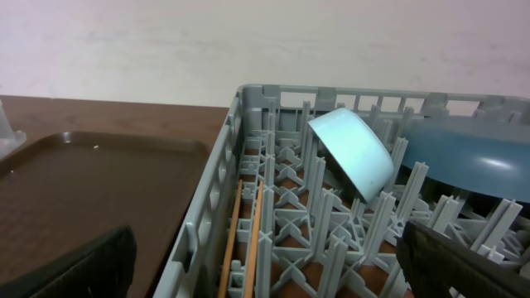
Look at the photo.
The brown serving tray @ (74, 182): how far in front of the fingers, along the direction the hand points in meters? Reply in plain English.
Approx. 0.246 meters.
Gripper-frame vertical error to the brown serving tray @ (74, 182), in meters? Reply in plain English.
Move the gripper 0.128 meters down.
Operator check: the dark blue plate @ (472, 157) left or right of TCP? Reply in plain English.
Confirmed: right.
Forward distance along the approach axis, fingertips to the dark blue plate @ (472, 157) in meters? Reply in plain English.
Roughly 0.170 meters ahead of the tips.
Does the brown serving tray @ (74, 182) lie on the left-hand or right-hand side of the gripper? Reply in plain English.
From what I can see, left.
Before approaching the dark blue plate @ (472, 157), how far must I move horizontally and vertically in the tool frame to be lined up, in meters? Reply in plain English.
You'd move 0.211 meters right and 0.050 meters down.
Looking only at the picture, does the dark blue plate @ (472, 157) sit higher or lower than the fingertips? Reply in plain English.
The dark blue plate @ (472, 157) is higher in the picture.
